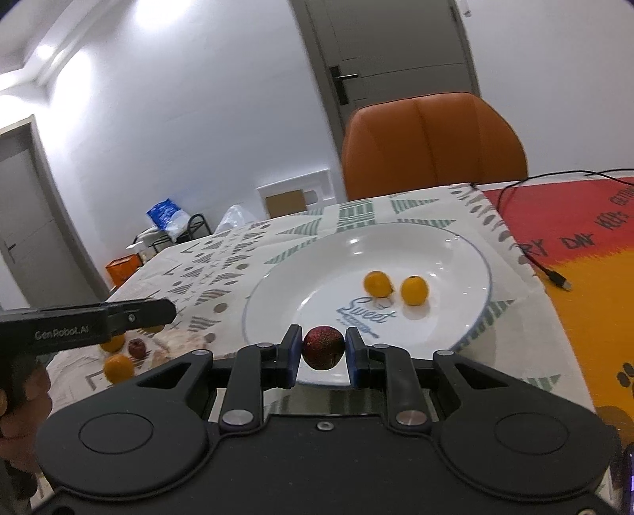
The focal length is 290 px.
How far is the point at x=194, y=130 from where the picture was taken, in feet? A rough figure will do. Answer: 5 feet.
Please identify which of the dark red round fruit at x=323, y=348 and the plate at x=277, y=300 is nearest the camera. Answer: The dark red round fruit.
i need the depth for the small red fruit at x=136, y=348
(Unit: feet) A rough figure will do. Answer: 1 foot.
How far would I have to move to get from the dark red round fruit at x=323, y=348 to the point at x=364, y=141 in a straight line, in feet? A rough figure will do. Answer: 2 feet.
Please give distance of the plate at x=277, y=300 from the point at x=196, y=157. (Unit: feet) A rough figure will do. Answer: 6 feet.
